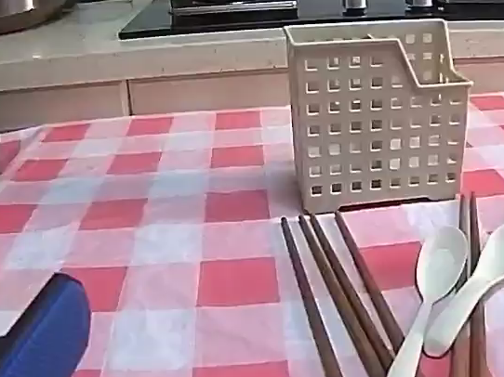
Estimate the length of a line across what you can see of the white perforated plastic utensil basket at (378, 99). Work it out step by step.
Actual size ≈ 14.7 cm
Opposite edges: (292, 121), (466, 108)
Size in pixels = √((466 - 292)² + (121 - 108)²) = 174 px
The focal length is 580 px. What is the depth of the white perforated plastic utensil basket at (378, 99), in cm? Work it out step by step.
Distance = focal length · actual size / size in pixels = 580 · 14.7 / 174 = 49.0 cm
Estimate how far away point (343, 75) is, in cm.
45.0
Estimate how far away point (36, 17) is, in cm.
91.5
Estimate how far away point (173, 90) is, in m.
0.742
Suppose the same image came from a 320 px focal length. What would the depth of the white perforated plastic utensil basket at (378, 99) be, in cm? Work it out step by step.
Distance = focal length · actual size / size in pixels = 320 · 14.7 / 174 = 27.0 cm
